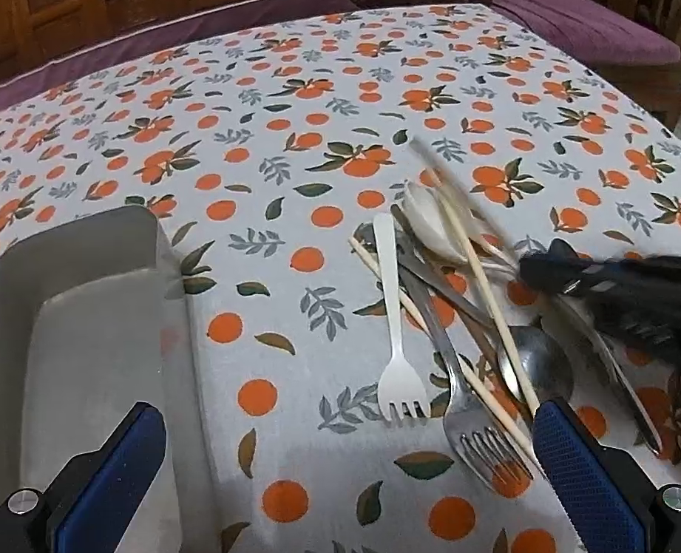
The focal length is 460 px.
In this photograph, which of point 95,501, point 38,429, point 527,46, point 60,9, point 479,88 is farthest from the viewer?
point 60,9

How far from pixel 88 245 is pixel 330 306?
0.159 metres

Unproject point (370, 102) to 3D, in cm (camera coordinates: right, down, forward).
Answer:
(2.8, -16.6, 41.1)

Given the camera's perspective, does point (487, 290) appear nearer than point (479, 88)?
Yes

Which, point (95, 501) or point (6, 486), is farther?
point (6, 486)

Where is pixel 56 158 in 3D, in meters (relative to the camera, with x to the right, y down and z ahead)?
(-0.297, -0.123, 0.397)

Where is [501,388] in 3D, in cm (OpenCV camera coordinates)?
(8.4, 5.8, 22.2)

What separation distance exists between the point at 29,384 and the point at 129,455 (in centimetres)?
20.1

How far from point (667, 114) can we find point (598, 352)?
1.180 metres

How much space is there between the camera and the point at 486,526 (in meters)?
0.177

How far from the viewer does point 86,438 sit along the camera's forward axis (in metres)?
0.209

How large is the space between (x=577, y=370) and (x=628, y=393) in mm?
35

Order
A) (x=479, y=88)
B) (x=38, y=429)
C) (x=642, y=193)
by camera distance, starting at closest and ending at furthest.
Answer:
(x=38, y=429) < (x=642, y=193) < (x=479, y=88)

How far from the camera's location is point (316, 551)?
0.175 meters

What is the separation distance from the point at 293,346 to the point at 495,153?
0.763 feet

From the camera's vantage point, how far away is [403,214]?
300 mm

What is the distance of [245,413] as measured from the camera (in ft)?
0.726

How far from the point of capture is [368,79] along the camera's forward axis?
44.4 centimetres

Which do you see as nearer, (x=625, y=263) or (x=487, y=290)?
(x=625, y=263)

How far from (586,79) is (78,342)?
1.884ft

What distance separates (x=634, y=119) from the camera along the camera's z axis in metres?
0.395

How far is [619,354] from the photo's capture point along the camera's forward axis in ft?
0.746

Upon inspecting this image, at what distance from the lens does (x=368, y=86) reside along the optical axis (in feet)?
1.416
